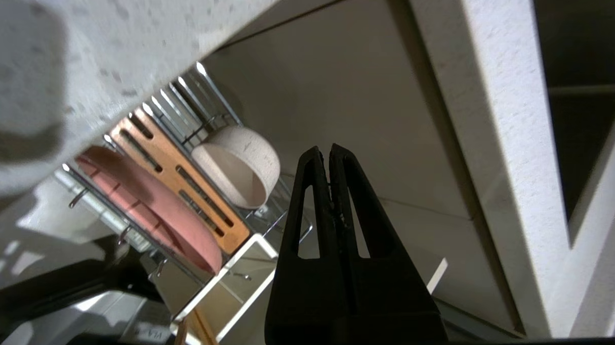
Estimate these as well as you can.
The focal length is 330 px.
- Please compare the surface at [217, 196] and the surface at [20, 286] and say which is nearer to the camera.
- the surface at [217, 196]
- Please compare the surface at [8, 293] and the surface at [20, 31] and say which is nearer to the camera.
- the surface at [20, 31]
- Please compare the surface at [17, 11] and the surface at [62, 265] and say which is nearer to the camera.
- the surface at [17, 11]
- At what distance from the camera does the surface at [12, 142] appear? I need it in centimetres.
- approximately 11.0 cm
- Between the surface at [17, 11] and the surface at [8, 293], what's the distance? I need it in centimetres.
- approximately 94.3 cm
